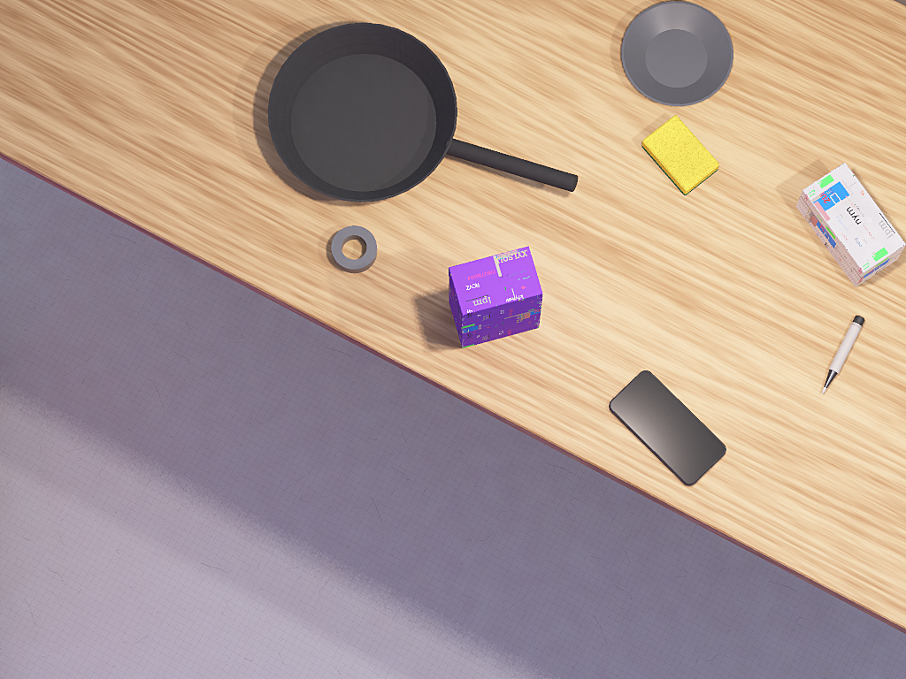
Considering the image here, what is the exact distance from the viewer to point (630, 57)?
333.8 cm

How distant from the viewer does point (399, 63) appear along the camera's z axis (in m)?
3.350

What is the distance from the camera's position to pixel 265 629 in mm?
4055

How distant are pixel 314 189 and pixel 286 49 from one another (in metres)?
0.213

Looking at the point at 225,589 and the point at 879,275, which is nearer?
the point at 879,275

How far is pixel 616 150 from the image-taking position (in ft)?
10.905

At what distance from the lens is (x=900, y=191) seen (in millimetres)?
3309

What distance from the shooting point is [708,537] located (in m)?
4.090

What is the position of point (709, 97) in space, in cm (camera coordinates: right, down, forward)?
(32.6, -30.8, 331.8)

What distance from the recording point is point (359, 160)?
331.7 cm

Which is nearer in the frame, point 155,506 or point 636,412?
point 636,412

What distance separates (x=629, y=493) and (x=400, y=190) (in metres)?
1.003

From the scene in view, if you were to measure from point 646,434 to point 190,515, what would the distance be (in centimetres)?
110.4

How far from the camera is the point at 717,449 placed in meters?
3.218

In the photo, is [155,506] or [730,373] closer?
[730,373]

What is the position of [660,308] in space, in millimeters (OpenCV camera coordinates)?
(261, -38, 3272)

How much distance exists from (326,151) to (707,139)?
1.594 feet
